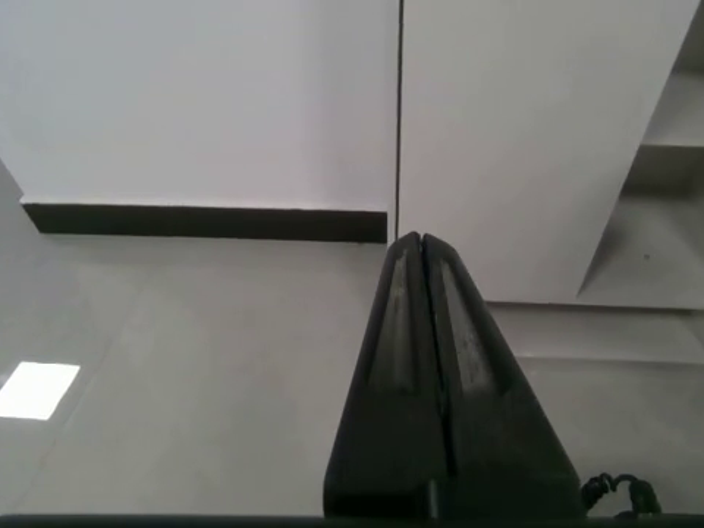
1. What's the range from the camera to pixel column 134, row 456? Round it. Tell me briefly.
About 62 centimetres from the camera.
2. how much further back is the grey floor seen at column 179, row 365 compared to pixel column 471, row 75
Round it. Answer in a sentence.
The grey floor seen at column 179, row 365 is 28 centimetres farther back.
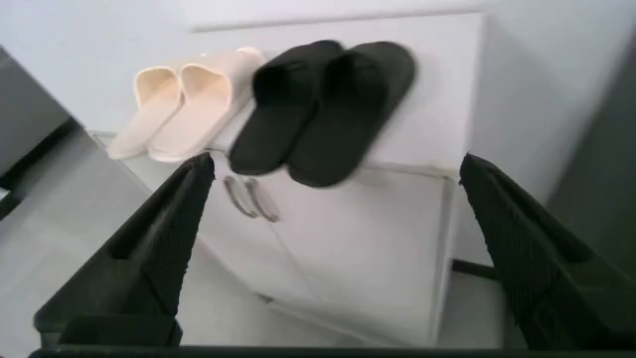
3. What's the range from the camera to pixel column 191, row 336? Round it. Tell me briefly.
About 101 centimetres from the camera.
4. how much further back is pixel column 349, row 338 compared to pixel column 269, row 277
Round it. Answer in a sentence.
Pixel column 349, row 338 is 15 centimetres farther back.
